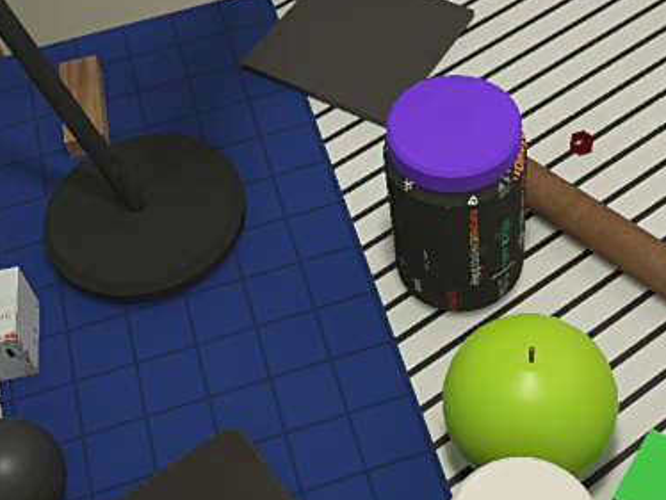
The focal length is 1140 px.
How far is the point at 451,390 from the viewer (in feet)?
1.694

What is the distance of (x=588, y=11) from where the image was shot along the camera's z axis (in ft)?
2.367

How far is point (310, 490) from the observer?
55.7 cm

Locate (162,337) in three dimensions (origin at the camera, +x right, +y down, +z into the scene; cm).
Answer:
(-9.0, 4.6, 61.6)

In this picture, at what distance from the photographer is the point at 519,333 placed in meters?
0.510

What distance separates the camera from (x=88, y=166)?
66.7 cm

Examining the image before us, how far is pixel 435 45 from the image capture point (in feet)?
2.327

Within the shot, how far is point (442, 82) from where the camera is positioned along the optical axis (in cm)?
54.1

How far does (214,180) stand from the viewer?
651 millimetres

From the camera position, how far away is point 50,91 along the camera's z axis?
1.869 ft
